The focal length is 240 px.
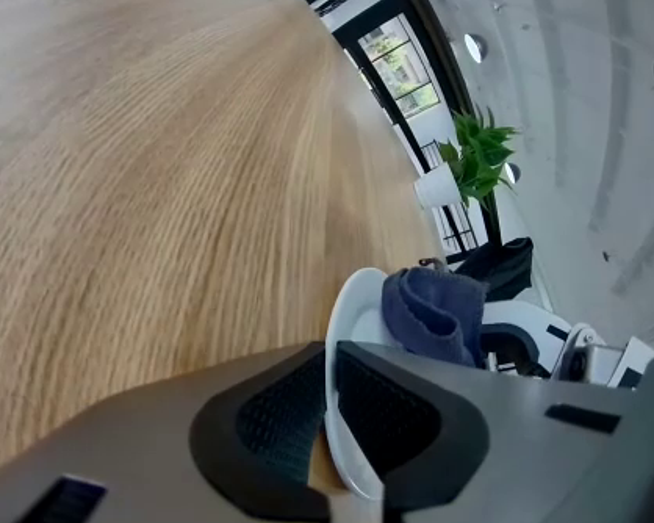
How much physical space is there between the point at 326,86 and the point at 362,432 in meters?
0.323

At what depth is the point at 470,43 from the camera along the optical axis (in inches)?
90.67

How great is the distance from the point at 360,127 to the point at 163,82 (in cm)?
28.7

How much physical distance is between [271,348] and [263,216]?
0.200 ft

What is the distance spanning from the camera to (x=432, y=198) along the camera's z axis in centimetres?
52.0

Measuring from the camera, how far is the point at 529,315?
0.143m

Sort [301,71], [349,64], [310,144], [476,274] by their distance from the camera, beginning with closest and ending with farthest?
[310,144]
[301,71]
[349,64]
[476,274]

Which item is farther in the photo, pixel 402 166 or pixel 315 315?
pixel 402 166

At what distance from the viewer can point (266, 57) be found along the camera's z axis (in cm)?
14.8

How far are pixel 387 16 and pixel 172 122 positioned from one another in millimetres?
719

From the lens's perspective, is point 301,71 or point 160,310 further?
point 301,71

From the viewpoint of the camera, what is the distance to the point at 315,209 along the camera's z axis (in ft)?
0.501

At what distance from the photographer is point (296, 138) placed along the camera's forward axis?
15.5cm

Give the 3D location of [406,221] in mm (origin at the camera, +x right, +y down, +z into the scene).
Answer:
(124, -61, 356)

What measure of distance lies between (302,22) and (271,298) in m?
0.404

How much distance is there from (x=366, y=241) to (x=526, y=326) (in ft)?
0.471

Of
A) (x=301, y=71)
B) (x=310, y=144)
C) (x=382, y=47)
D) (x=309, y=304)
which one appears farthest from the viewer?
(x=382, y=47)

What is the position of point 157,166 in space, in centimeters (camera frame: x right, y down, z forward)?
(-6.2, -3.3, 7.1)

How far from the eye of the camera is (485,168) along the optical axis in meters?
0.445

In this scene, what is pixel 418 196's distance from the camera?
0.538 meters

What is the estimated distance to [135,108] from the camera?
0.064 metres

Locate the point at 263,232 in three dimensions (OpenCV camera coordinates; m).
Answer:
(-0.030, -0.013, 0.110)

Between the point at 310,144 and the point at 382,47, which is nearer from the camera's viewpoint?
the point at 310,144
